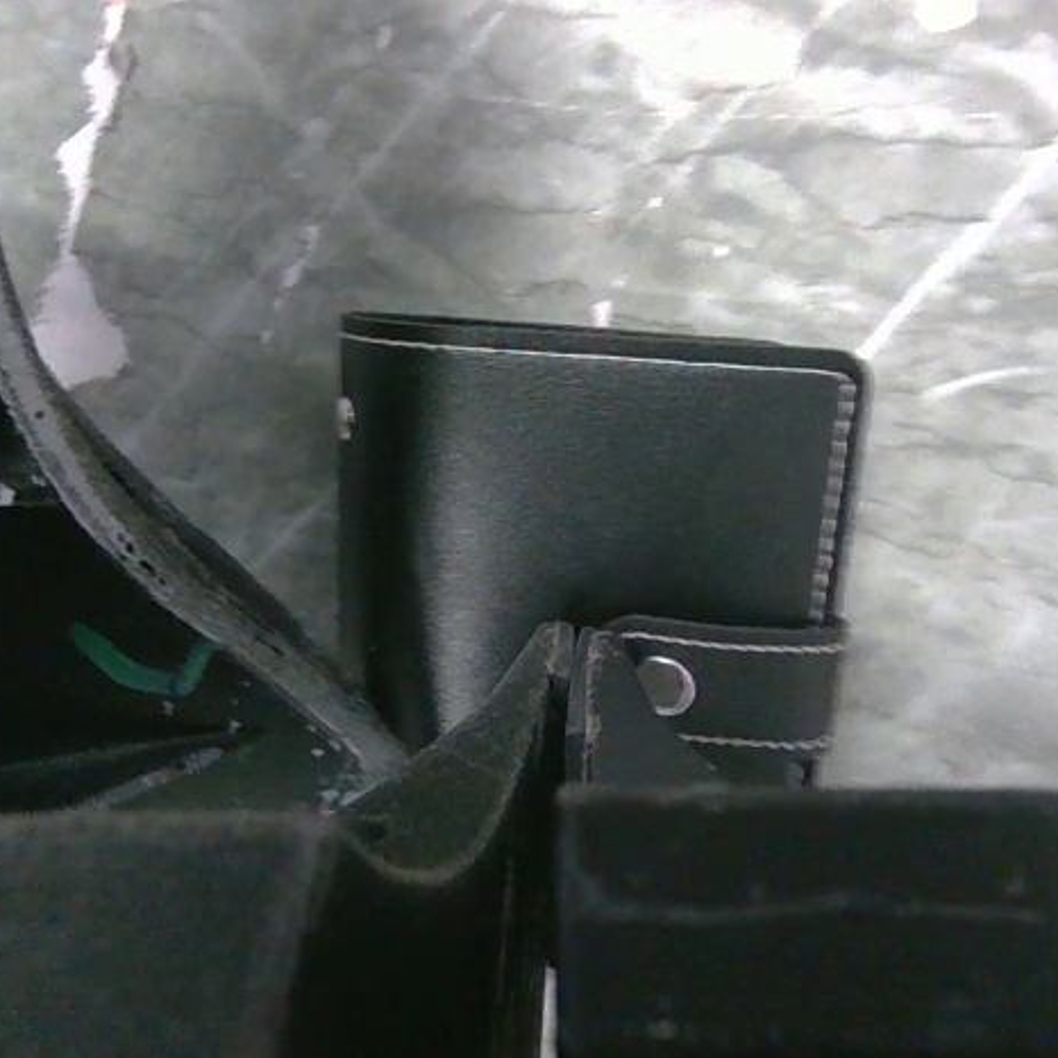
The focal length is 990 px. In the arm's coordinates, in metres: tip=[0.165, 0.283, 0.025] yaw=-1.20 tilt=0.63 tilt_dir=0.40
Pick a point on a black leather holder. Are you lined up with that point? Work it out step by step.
Black leather holder: pixel (598, 475)
Going straight down, the gripper lands at: (589, 610)
Error right in the image ≈ 0.003 m
Error up in the image ≈ 0.028 m
Image right, in the arm's axes = (cos(yaw), sin(yaw)) = (cos(-1.20), sin(-1.20)) = (0.362, -0.932)
Image up, in the arm's axes = (-sin(yaw), cos(yaw)) = (0.932, 0.362)
Move = error right × image right + error up × image up = 0.003 × (0.362, -0.932) + 0.028 × (0.932, 0.362) = (0.027, 0.007) m
New position = tip + move = (0.165, 0.283) + (0.027, 0.007) = (0.192, 0.290) m
Distance to move = √(0.027² + 0.007²) = 0.028 m
Lined up (within 0.02 m)? 0.028 ≥ 0.02, so no
